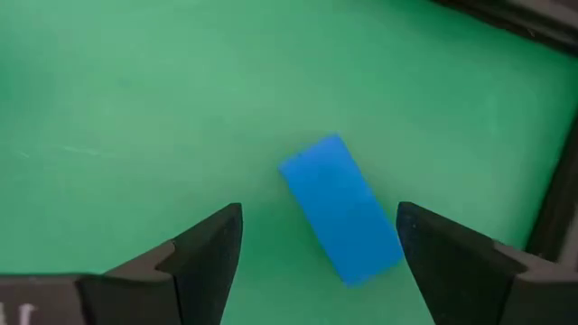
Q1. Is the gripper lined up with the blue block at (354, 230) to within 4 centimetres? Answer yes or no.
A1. Yes.

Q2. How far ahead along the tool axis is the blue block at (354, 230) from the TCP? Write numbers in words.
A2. One centimetre.

